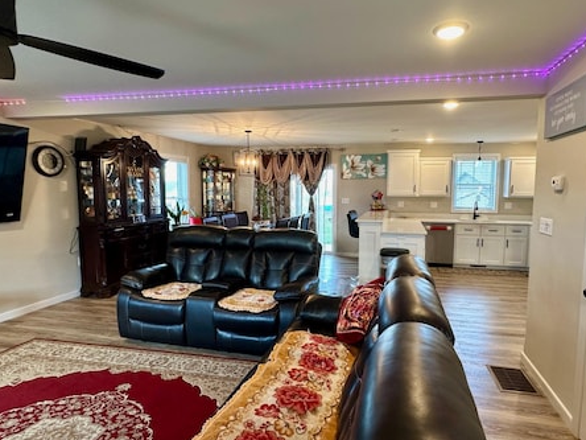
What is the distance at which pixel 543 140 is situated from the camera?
2494mm

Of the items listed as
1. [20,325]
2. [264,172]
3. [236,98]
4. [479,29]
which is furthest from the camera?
[264,172]

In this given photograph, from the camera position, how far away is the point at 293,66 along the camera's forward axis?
2652mm

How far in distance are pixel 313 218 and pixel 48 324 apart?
15.5ft

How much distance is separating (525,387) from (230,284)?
270 cm

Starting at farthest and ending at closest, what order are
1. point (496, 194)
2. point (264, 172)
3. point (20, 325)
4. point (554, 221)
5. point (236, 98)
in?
point (264, 172) > point (496, 194) > point (20, 325) > point (236, 98) > point (554, 221)

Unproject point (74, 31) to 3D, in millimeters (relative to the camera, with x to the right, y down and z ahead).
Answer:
(-1293, -1140, 2206)

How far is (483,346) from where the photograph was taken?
10.1 feet

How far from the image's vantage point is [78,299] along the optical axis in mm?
4889

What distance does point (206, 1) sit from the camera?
1.78m

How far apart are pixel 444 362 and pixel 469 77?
2.54 meters

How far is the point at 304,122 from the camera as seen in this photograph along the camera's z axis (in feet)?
15.8

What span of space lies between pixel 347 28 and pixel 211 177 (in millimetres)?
5999

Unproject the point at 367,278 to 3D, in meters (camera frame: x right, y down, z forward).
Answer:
(1.08, 0.81, 4.67)

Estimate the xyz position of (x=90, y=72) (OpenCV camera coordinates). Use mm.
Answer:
(-1633, -1217, 2994)

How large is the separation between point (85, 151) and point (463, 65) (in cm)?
460

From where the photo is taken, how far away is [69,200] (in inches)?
190

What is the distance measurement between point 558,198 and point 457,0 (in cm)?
155

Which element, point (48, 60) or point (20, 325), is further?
point (20, 325)

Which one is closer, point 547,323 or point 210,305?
point 547,323

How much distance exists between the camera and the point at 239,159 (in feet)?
21.1

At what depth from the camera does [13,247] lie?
14.0 ft

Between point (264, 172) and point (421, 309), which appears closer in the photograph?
point (421, 309)
